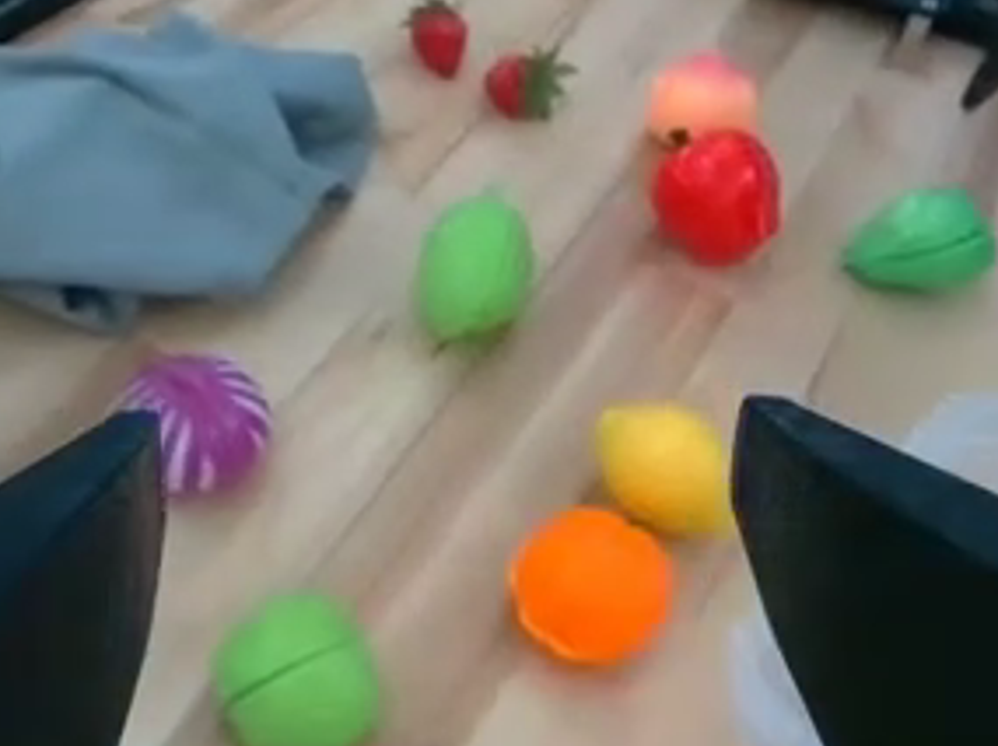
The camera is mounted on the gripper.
[request] A card covers exactly one half of the image, right or left. Which half must it be if the purple striped toy seen at (194,387) is hidden?
[reply] Left
[request] In 'from the camera, the green lime-like fruit seen at (295,667) is on the ___ of the orange toy seen at (590,576)', which option is correct, right or left?
[reply] Left
[request] After rotating the image 180 degrees, does the purple striped toy seen at (194,387) appear to the left of the light green cabbage toy seen at (474,278)?
[reply] No
[request] Asked to hand over the right-hand one of the two as seen in the picture, which would you give, the orange toy seen at (590,576) or the green lime-like fruit seen at (295,667)?
[reply] The orange toy
